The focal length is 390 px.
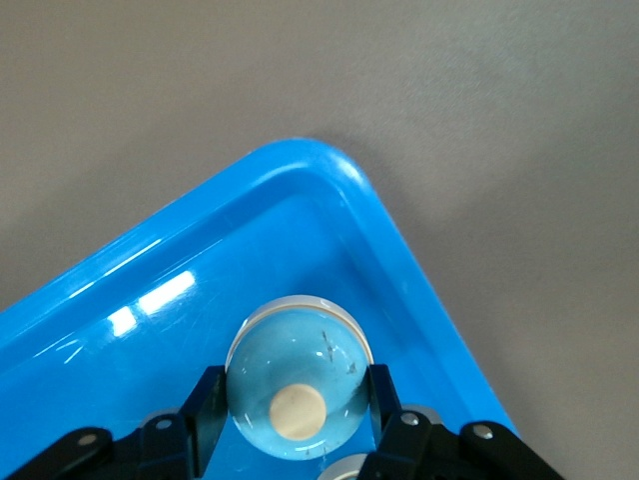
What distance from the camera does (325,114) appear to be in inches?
7.84

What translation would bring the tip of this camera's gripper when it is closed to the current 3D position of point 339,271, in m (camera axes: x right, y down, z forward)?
(0.020, -0.044, 0.041)

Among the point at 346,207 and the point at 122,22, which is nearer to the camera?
the point at 346,207

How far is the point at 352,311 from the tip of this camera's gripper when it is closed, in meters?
0.055

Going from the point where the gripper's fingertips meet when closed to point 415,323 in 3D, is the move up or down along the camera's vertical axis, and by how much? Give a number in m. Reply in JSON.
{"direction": "up", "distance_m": 0.022}

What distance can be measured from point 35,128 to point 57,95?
2.1 centimetres

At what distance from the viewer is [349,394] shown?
0.453ft

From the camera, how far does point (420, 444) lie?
0.102 meters

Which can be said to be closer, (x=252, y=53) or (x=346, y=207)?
(x=346, y=207)

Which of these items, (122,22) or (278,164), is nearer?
(278,164)

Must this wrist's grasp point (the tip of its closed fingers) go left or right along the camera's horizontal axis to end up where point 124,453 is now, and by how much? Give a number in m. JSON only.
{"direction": "left", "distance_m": 0.044}

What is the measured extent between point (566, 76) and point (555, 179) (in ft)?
0.170

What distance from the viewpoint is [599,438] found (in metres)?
0.213

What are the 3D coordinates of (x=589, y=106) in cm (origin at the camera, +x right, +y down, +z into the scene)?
(13.7, -6.9, 19.5)

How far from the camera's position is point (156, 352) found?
0.212m

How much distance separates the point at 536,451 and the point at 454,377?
0.088 m

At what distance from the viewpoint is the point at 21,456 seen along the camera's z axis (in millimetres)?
219

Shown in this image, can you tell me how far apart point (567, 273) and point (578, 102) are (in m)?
0.088

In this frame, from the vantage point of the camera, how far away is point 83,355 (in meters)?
0.213

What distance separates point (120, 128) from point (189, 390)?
146mm

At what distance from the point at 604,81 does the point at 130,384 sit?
298 mm

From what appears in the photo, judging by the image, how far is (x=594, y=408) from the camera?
0.212m

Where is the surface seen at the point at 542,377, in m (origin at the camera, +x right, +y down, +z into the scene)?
(0.121, 0.075, 0.210)

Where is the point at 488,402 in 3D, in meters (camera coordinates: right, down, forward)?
(0.078, 0.075, 0.179)

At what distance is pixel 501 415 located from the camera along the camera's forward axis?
180 mm
